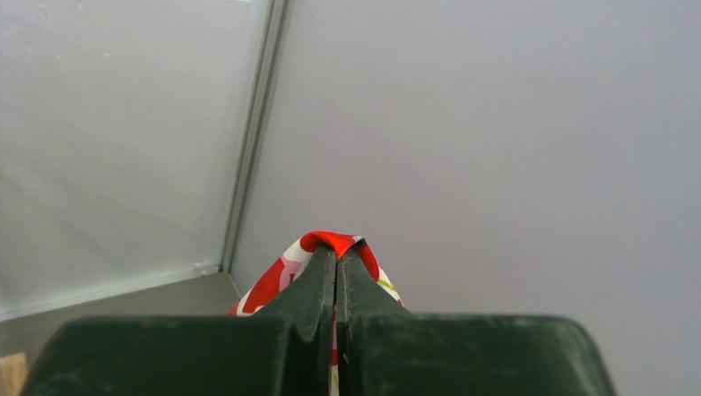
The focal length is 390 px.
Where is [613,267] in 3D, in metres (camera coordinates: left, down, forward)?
(-0.216, 0.057, 0.319)

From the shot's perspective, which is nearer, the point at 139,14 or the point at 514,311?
the point at 514,311

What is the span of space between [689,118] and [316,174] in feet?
1.487

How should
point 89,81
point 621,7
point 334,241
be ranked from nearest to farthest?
1. point 334,241
2. point 621,7
3. point 89,81

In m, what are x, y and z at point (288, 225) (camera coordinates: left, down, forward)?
(0.113, 0.050, 0.704)

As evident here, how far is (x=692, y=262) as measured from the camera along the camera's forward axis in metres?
0.280

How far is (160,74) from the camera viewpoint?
0.597 metres

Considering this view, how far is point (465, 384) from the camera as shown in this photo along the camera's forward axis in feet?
0.101

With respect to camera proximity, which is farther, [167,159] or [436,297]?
[167,159]

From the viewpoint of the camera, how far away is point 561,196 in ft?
1.127

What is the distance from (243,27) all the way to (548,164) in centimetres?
51.4

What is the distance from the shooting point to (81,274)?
0.714 metres

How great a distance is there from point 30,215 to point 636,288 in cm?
79.5

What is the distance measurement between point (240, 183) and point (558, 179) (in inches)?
24.00

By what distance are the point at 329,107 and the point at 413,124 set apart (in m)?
0.164

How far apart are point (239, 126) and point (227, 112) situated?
43mm

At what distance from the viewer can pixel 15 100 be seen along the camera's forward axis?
50.6 cm

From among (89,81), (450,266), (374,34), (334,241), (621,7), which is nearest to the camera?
(334,241)

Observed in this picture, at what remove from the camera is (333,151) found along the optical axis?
0.582 metres

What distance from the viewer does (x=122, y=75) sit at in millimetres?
565

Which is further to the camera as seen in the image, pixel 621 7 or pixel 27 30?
pixel 27 30

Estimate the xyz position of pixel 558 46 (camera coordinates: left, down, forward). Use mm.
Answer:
(-177, -129, 333)

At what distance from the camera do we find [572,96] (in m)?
0.329
